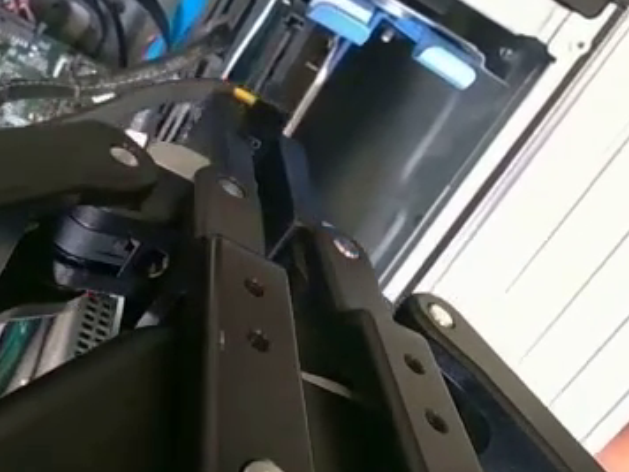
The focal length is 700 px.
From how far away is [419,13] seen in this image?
182 millimetres

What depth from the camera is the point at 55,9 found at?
29.5 cm

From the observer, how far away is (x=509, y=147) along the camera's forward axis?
0.627ft

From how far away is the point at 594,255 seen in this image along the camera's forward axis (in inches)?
16.15

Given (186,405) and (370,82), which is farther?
(370,82)

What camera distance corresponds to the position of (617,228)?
0.404 metres

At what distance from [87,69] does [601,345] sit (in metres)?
0.334

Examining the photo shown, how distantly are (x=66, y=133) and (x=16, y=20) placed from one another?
0.709ft

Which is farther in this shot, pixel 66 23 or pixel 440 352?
pixel 66 23

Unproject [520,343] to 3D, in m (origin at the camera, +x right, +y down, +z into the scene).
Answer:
(0.118, 0.062, 0.433)

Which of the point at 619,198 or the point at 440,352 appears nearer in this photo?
the point at 440,352

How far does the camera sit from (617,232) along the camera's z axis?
0.405 meters

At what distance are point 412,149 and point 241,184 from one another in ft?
0.390

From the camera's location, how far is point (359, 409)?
95mm

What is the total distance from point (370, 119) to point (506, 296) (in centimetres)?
18.8

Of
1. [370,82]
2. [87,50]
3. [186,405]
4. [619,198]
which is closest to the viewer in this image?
[186,405]

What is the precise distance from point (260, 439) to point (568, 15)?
14.2 centimetres

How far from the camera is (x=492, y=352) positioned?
12.2 centimetres

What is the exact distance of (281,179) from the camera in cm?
14.6

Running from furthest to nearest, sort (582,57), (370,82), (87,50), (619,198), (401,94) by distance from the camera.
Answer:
(619,198)
(87,50)
(370,82)
(401,94)
(582,57)

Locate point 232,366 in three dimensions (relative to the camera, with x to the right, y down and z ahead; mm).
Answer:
(-9, 15, 79)

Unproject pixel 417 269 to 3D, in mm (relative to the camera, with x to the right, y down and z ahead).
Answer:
(28, 9, 204)
